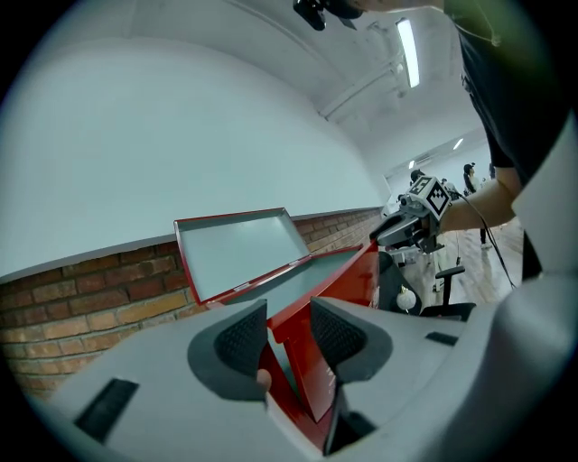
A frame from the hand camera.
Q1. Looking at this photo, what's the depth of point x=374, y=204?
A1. 74.9 inches.

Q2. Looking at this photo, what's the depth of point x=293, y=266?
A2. 14.8 inches.

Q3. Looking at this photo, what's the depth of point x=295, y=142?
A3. 31.4 inches.

